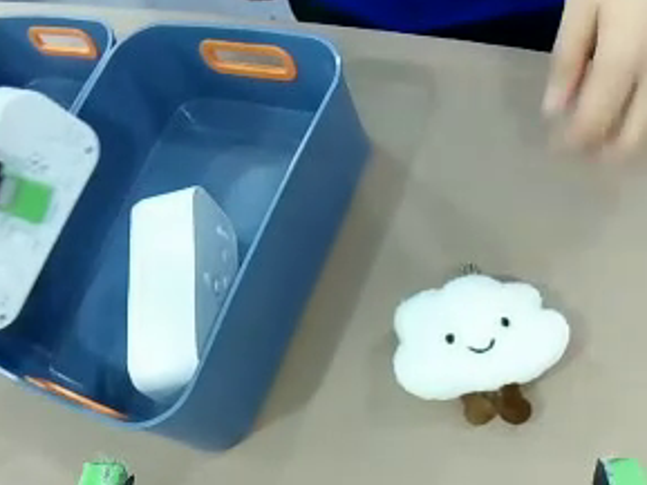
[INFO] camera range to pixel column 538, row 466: 45 centimetres.
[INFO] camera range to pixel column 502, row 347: 44 centimetres.
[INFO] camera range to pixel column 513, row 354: 44 centimetres.
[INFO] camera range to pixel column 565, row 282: 49 centimetres.
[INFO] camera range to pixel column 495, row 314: 45 centimetres.
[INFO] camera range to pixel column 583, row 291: 48 centimetres.
